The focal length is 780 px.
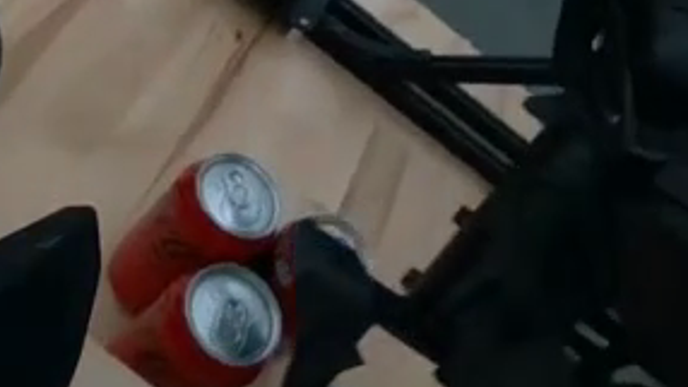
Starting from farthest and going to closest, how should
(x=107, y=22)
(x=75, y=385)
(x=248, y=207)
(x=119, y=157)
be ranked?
(x=107, y=22) > (x=119, y=157) > (x=248, y=207) > (x=75, y=385)

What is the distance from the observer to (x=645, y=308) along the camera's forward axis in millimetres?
108

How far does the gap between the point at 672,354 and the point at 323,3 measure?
2.179ft

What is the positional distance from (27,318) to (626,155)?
28.2 cm

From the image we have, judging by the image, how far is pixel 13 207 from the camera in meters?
0.484

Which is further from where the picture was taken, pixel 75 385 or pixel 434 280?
pixel 434 280

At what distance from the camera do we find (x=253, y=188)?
0.450 metres

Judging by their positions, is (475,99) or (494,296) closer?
(494,296)

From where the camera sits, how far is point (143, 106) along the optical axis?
586 mm

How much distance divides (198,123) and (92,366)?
0.319 meters

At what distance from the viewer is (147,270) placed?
0.471m

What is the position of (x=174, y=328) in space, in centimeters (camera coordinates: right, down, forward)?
(-8.5, 6.6, 39.2)

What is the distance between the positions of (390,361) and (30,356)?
0.540 meters

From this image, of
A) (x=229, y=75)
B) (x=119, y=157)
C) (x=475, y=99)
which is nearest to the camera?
(x=119, y=157)

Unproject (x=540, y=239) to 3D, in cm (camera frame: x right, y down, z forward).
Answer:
(8.5, 1.9, 34.8)

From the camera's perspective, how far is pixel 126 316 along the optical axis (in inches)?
19.54

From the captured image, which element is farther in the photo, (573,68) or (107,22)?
(107,22)

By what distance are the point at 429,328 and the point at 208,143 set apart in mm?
295

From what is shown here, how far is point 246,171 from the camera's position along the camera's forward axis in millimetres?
454

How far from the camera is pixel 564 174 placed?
34.9cm

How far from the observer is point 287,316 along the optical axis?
432 millimetres

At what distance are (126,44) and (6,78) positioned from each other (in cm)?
10.8

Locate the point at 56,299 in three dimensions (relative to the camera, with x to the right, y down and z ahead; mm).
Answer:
(-34, 12, 91)
